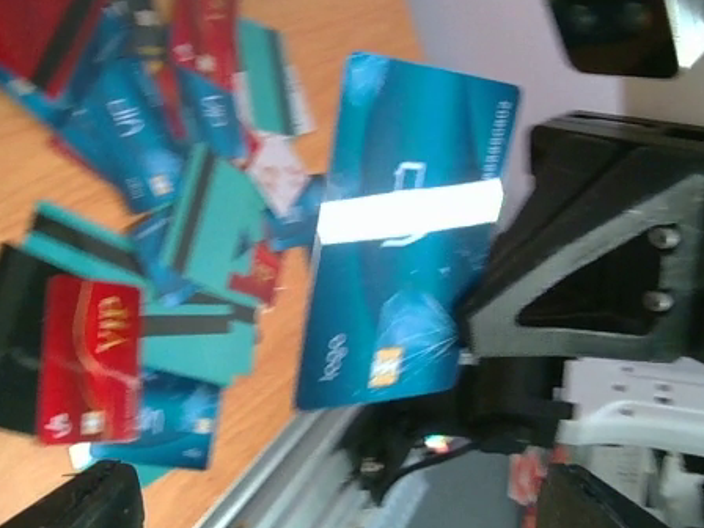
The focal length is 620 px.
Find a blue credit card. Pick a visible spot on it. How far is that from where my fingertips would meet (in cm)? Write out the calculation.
Where the fingertips would meet: pixel (338, 494), depth ≈ 9.5 cm
Blue credit card: pixel (414, 190), depth ≈ 14.4 cm
Ahead = object depth − fingertip depth = 14.4 − 9.5 = 4.9 cm
Right of the fingertips ≈ 1.8 cm
Down from the fingertips ≈ -5.4 cm
Total distance = √(ahead² + right² + down²) = √(4.9² + 1.8² + (-5.4)²) = 7.5 cm
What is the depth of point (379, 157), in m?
0.136
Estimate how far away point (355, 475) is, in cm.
49.7
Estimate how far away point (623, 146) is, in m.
0.179
